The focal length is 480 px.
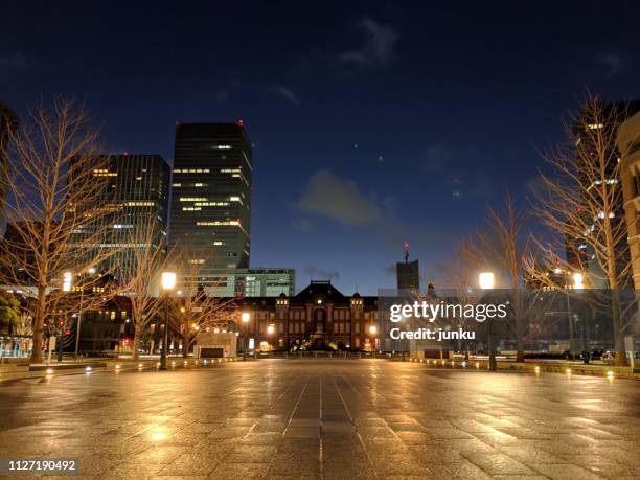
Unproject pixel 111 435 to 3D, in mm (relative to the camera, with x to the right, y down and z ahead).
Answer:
(-2822, 2645, 6441)

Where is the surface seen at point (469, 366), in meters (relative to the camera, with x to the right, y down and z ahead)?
(10.72, 9.10, 34.25)

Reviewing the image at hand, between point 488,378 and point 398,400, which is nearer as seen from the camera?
point 398,400

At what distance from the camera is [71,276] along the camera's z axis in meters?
24.2

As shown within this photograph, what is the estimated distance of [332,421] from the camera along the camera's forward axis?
8.03 metres

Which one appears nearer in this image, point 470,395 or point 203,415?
point 203,415

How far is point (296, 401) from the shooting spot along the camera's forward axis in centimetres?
1122

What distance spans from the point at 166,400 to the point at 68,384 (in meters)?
6.36

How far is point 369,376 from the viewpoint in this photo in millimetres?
21500

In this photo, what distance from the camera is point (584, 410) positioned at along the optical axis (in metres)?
9.46

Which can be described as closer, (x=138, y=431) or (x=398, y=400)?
(x=138, y=431)

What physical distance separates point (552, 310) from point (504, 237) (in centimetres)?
5052

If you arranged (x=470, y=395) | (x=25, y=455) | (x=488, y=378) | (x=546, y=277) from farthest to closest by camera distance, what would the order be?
1. (x=546, y=277)
2. (x=488, y=378)
3. (x=470, y=395)
4. (x=25, y=455)

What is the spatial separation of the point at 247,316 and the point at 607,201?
3550 centimetres

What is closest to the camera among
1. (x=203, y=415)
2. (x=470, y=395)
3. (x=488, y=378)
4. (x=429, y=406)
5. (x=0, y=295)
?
(x=203, y=415)

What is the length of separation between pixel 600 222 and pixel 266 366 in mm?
22810

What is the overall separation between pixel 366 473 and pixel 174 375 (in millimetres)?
17644

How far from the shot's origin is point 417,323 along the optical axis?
63188 mm

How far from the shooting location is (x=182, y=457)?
5234 millimetres

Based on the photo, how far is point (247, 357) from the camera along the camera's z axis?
58438 millimetres

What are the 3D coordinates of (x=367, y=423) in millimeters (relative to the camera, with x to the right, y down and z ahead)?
(792, 3046, 7926)

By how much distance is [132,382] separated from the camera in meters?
16.5

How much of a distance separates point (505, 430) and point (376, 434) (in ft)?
6.52
